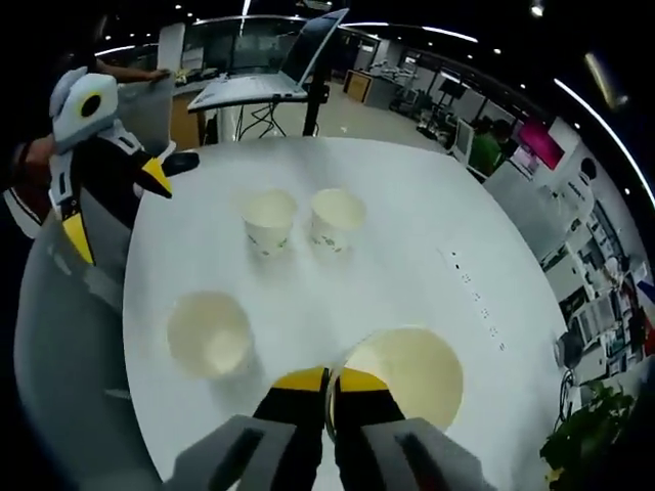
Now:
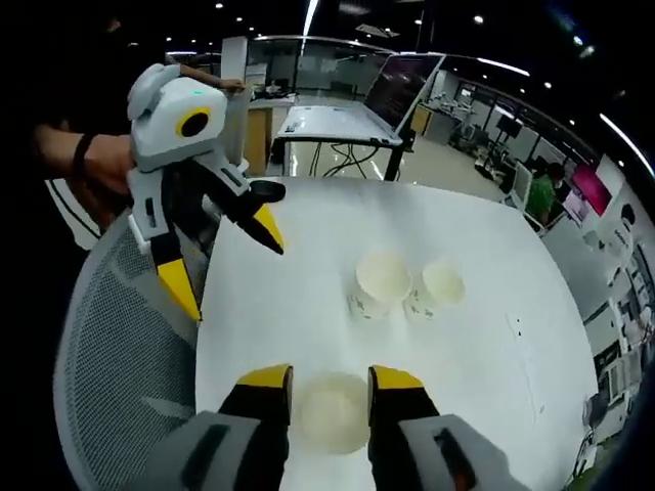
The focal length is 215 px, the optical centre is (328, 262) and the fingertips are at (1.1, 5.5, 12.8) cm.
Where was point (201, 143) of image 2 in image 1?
[100, 121]
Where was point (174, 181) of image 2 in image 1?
[87, 159]
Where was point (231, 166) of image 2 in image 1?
[128, 134]
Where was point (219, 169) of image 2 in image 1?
[117, 138]
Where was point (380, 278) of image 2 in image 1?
[266, 210]
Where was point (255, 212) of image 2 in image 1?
[143, 165]
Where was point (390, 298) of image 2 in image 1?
[275, 225]
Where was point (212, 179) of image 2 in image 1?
[112, 150]
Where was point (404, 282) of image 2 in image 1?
[290, 209]
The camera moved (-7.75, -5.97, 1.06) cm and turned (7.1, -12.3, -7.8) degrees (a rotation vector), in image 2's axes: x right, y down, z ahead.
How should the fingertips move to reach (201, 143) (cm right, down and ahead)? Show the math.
Match in image 1: (100, 121)
Lens distortion: too large to triangulate
Depth ≈ 13.8 cm
Right of the camera ≈ -10.7 cm
Down from the camera ≈ -10.0 cm
Offset = (right, down, depth) − fingertips = (-10.7, -10.0, 13.8) − (1.1, 5.5, 12.8) = (-11.8, -15.5, 1.0) cm
If I closed now, would that point be between the fingertips? no
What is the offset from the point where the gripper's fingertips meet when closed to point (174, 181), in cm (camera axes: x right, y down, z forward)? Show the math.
Match in image 1: (87, 159)
Lens distortion: too large to triangulate
Depth ≈ 15.5 cm
Right of the camera ≈ -14.6 cm
Down from the camera ≈ -7.7 cm
Offset = (right, down, depth) − fingertips = (-14.6, -7.7, 15.5) − (1.1, 5.5, 12.8) = (-15.7, -13.2, 2.7) cm
If I closed now, would that point be between the fingertips? no
